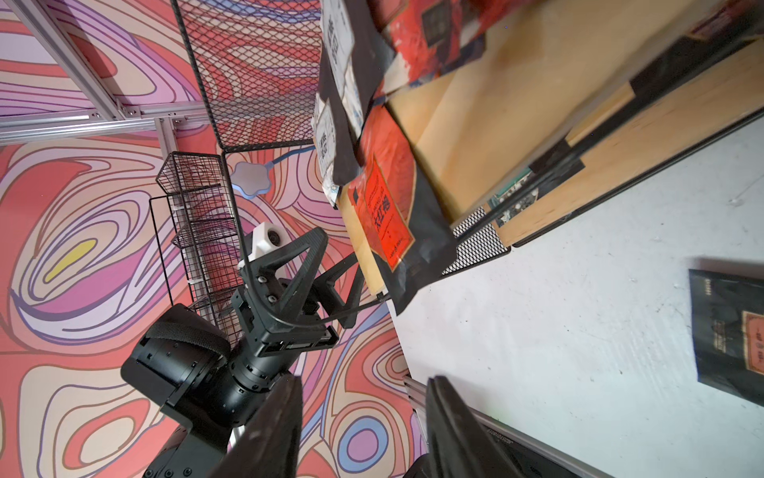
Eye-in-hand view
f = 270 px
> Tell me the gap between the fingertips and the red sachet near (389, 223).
3.2 inches
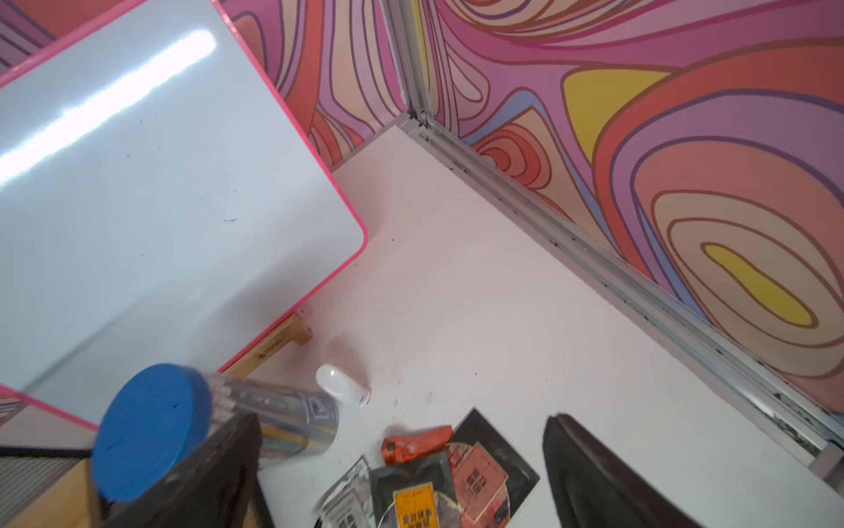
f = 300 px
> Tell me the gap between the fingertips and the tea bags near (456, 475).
10.1 inches
